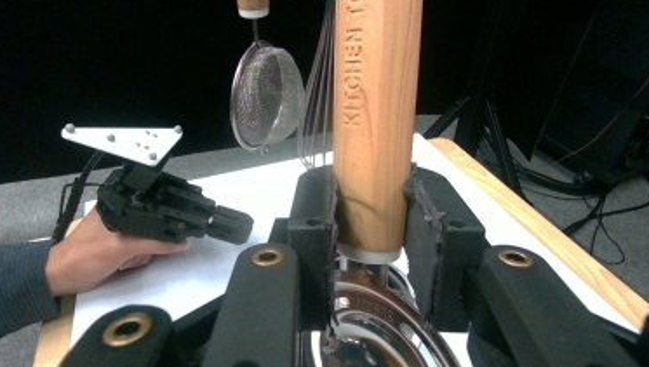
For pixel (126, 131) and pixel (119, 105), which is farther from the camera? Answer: pixel (119, 105)
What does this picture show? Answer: It shows a robotic-style gripper grasping a wooden-handled kitchen utensil over a paper-covered table, with a person's hand off to the left.
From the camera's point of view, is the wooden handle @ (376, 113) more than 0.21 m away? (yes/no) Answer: No
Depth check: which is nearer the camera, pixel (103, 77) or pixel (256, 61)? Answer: pixel (256, 61)
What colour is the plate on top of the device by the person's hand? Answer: The plate is white.
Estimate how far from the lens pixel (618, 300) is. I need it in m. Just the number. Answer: 0.401
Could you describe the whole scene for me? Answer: A black two-fingered gripper is holding a kitchen utensil by its wooden handle above a table covered with white paper. On the left, a person's hand is next to a black device topped with a white plate, and a small mesh strainer and a wire whisk hang nearby. The background is dark, with a grey floor and some black stands and cables on the right.
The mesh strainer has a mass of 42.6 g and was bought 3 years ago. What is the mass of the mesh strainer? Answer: 42.6 g
